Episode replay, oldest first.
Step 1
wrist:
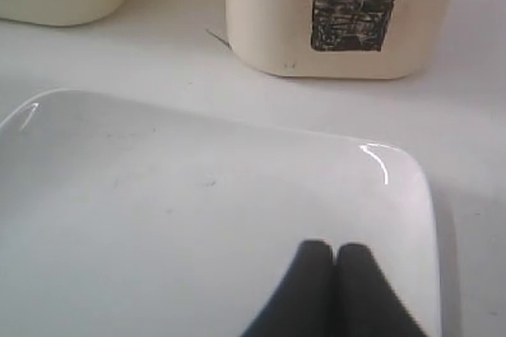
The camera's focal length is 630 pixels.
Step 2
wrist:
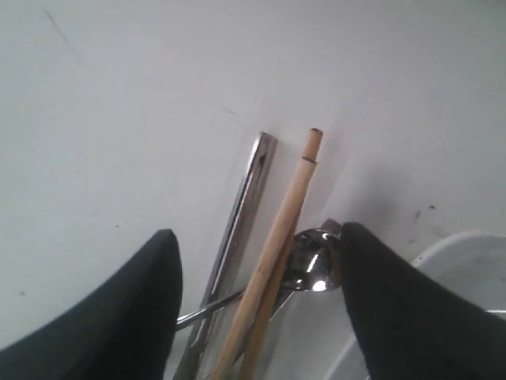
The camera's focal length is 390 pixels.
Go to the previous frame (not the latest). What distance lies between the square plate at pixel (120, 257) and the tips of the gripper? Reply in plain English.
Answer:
That's about 210 mm.
